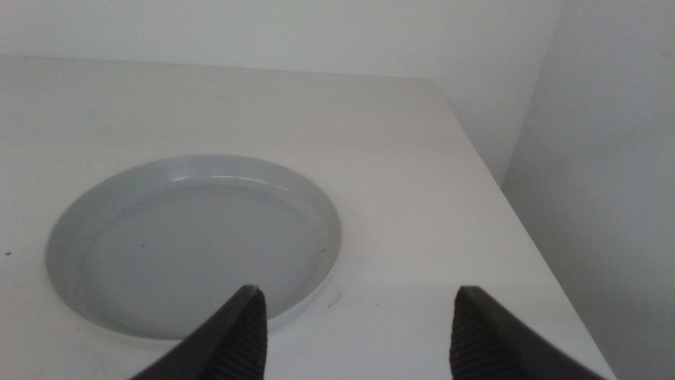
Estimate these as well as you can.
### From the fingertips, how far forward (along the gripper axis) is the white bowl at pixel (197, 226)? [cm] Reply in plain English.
The approach-axis offset between the TCP and the white bowl at pixel (197, 226) is 21.7 centimetres.

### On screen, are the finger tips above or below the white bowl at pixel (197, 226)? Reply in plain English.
In the 2D image, the finger tips are below the white bowl at pixel (197, 226).

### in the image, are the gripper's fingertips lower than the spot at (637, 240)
Yes.

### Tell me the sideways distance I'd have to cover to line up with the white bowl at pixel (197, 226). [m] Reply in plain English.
I need to move sideways to line up with the white bowl at pixel (197, 226), and the move is 0.110 metres to the left.

